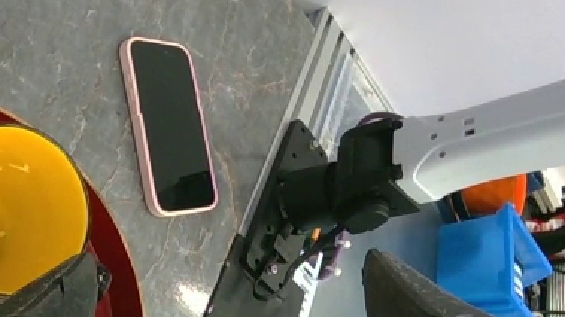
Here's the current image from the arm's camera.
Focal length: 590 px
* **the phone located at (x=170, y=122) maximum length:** 0.153m
